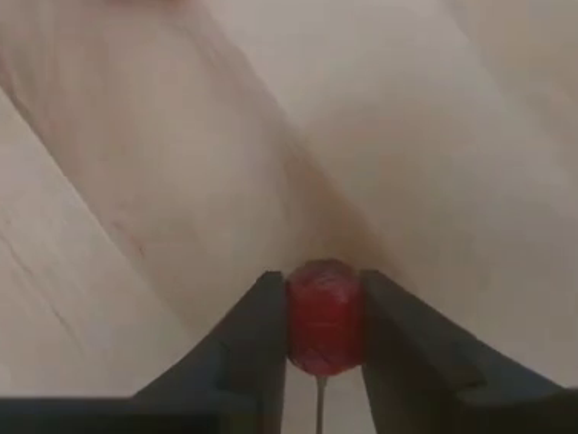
distance from the surface at (549, 259) to the small red berry at (324, 318) is roughly 5.3 centimeters
distance from the surface at (98, 39) to the surface at (59, 230) is roughly 4.9 centimeters
distance from the surface at (327, 68) to the surface at (568, 327) is roughly 7.8 centimeters
distance from the surface at (144, 338) to the surface at (325, 345) is roughly 5.3 centimeters
Ranking the surface at (325, 345) and the surface at (59, 230) by depth, the farther comes out as the surface at (59, 230).
Relative to the camera, the small red berry at (324, 318) sits at a depth of 9.7 centimeters.
From the viewpoint of this photo, the surface at (98, 39) is 11.7 centimeters away.
